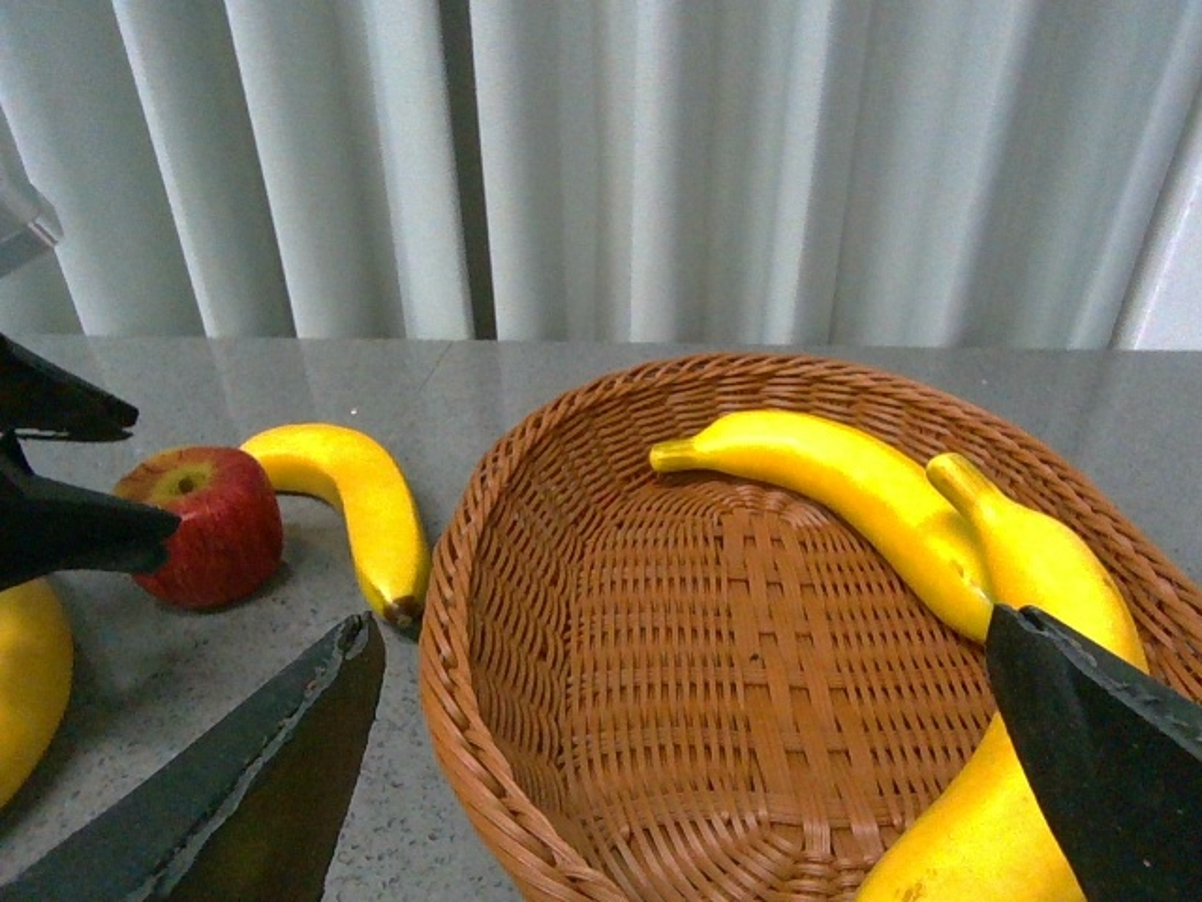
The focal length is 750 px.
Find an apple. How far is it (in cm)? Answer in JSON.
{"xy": [209, 527], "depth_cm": 31.4}
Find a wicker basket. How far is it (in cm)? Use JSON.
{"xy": [564, 562], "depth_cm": 33.8}
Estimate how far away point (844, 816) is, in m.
0.234
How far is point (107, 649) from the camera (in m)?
0.314
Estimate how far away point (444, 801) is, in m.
0.248
